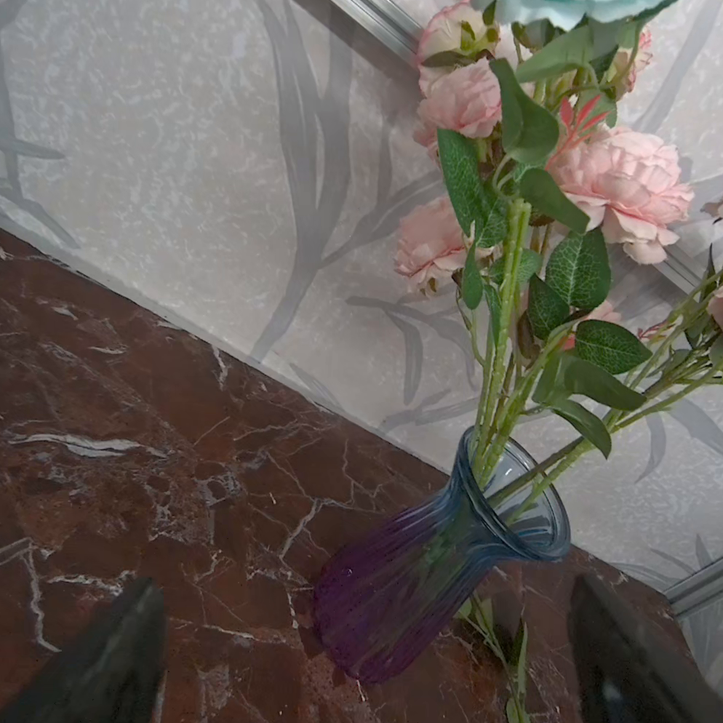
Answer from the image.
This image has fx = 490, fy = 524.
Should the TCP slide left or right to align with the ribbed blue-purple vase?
From what I can see, right.

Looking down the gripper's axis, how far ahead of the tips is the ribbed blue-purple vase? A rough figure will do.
198mm forward.

